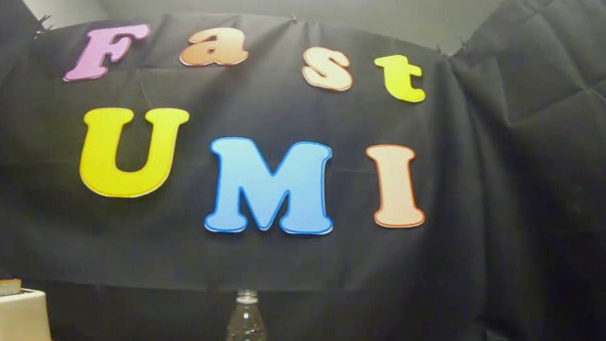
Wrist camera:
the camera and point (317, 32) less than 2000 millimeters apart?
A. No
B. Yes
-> B
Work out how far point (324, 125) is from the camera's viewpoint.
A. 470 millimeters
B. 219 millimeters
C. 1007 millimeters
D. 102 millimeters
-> C
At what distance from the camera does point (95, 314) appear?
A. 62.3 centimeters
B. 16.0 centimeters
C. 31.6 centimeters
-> A
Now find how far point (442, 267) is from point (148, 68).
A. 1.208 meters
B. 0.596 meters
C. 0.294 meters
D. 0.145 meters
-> A
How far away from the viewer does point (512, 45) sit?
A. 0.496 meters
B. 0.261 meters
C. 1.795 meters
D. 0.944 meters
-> D
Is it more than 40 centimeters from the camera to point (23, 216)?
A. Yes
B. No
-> A
